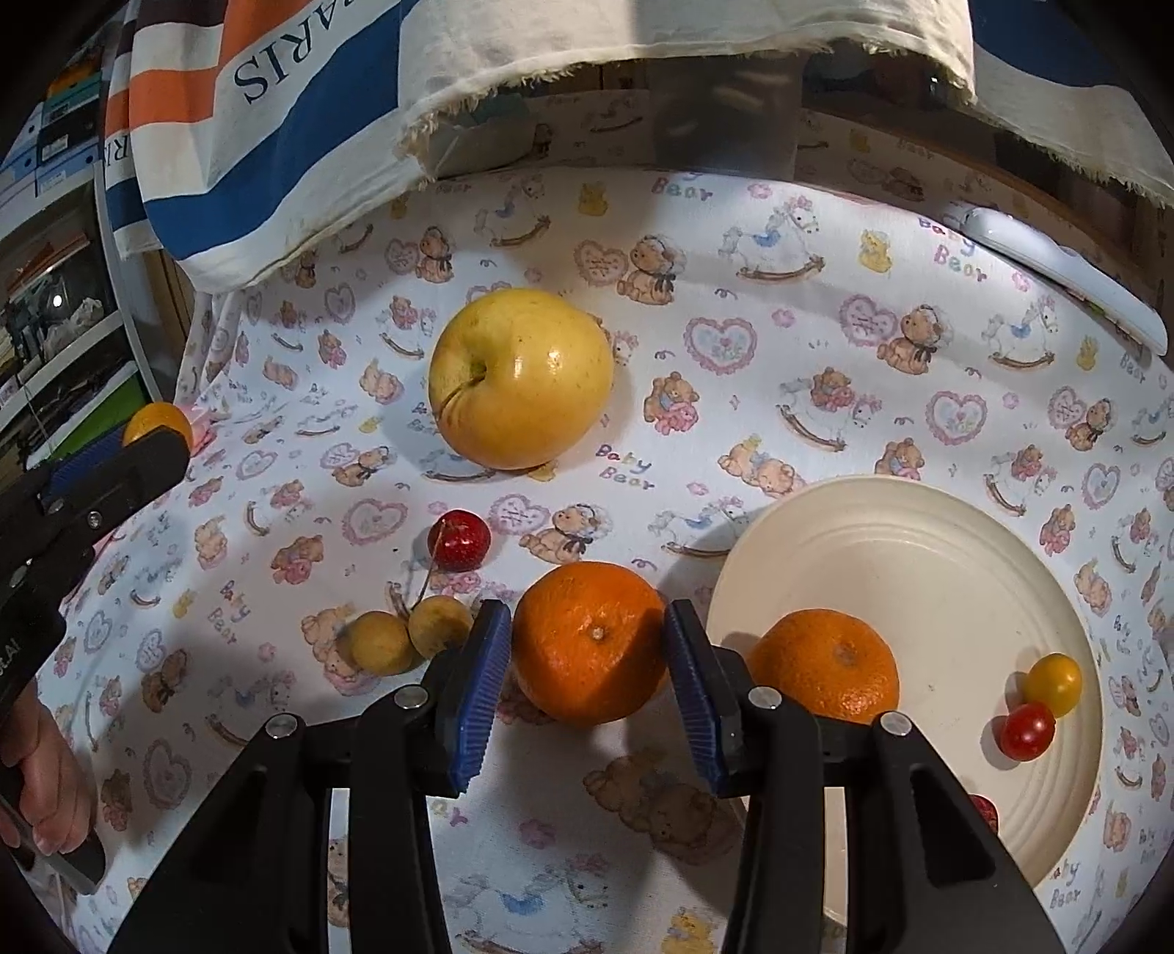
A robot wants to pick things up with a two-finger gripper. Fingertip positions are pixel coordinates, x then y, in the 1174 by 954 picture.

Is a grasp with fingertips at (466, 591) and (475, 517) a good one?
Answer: Yes

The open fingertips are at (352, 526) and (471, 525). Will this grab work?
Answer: No

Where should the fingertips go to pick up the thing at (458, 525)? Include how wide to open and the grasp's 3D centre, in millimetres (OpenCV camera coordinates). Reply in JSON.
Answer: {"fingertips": [[395, 551], [533, 550]], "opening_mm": 62, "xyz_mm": [-54, 24, 186]}

